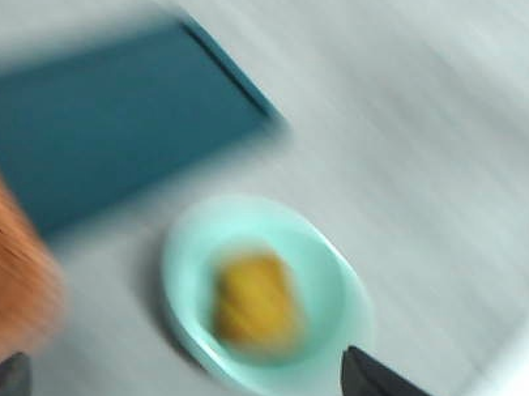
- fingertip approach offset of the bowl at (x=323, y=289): 25.3 centimeters.
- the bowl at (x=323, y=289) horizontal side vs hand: Right.
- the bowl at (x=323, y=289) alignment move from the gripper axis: Right: 8.9 centimeters, then down: 11.0 centimeters.
